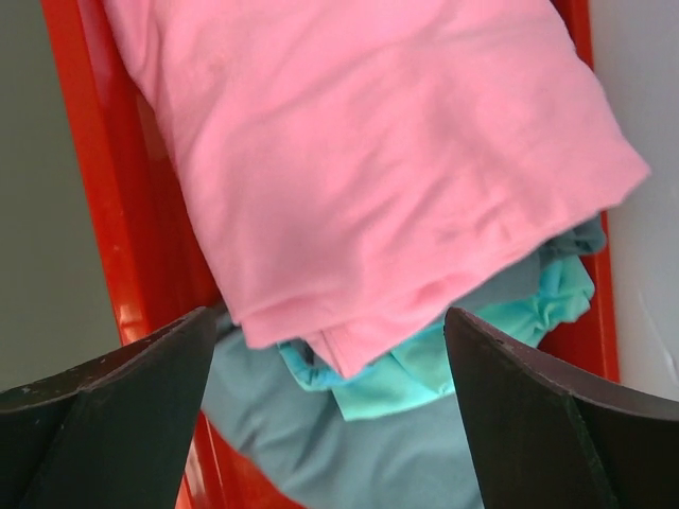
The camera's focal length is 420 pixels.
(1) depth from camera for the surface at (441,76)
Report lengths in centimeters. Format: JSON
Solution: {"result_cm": 19.7}
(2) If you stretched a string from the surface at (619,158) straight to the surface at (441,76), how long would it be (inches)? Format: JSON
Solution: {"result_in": 3.5}
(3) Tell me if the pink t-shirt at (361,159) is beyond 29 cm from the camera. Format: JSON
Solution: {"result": false}
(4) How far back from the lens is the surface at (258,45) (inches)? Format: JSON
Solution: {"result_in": 8.0}
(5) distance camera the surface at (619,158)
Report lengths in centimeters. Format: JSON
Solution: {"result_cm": 18.7}
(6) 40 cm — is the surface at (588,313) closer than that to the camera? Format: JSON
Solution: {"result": true}
